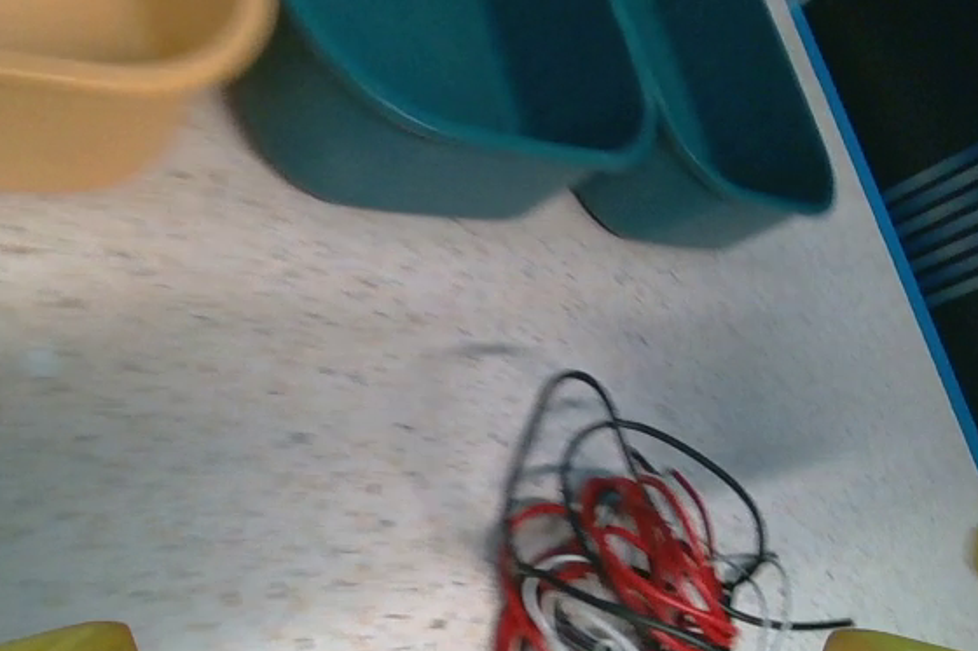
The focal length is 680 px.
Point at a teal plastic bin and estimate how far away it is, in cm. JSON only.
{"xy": [530, 82], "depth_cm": 31.7}
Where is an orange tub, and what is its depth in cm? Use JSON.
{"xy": [37, 93], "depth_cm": 13.8}
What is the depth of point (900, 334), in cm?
54.5
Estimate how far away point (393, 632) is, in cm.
20.9
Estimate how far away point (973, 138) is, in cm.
59.7
